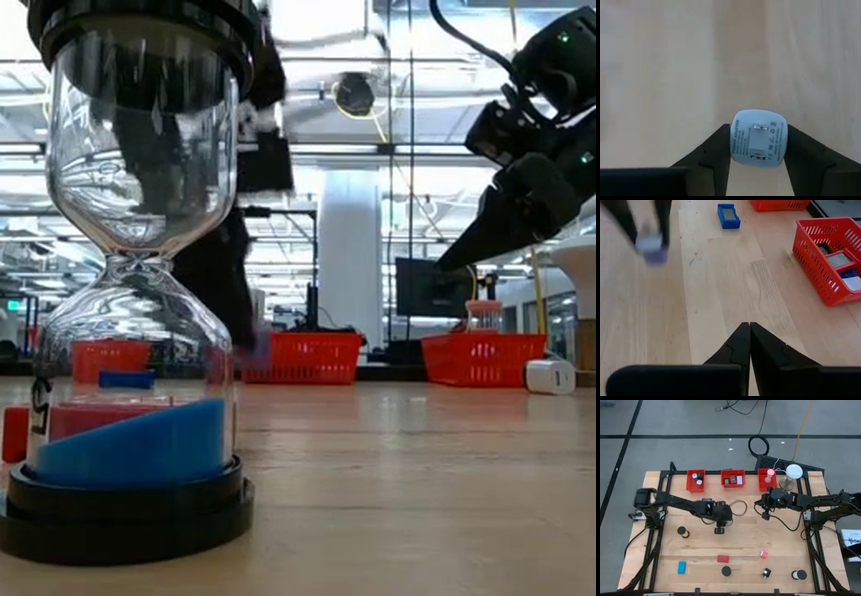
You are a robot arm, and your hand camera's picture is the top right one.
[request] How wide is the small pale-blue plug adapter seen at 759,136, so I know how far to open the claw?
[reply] The true width of the small pale-blue plug adapter seen at 759,136 is 29 millimetres.
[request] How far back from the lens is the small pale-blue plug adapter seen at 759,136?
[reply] From where the picture was taken, the small pale-blue plug adapter seen at 759,136 is about 88 millimetres away.
